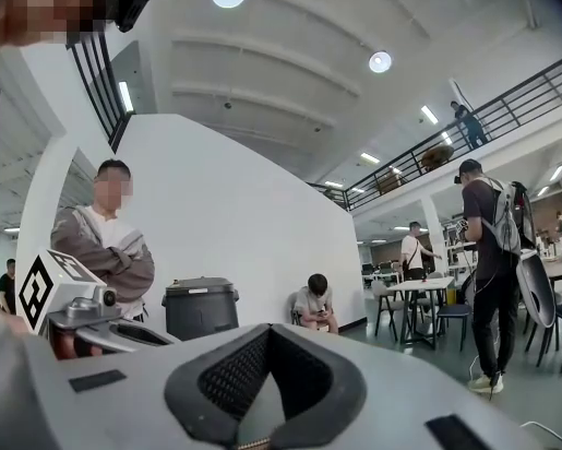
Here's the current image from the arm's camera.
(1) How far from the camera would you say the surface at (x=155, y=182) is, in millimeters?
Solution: 1584 millimeters or so.
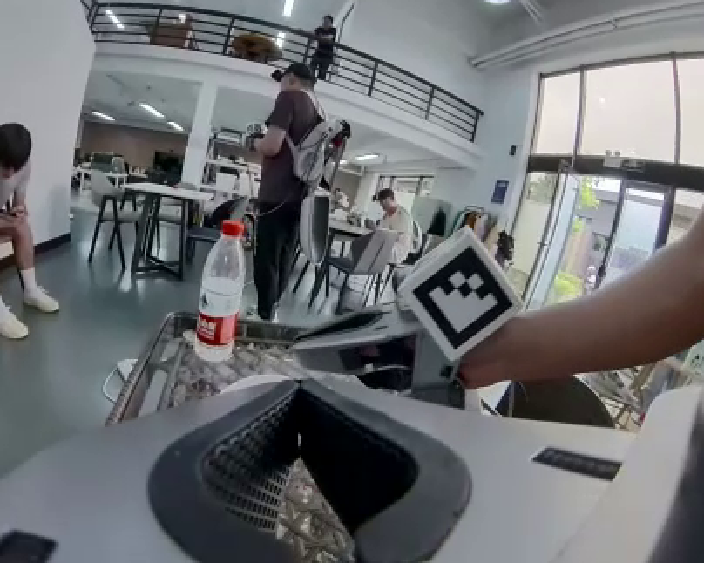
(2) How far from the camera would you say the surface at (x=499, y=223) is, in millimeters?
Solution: 4366 millimeters or so.
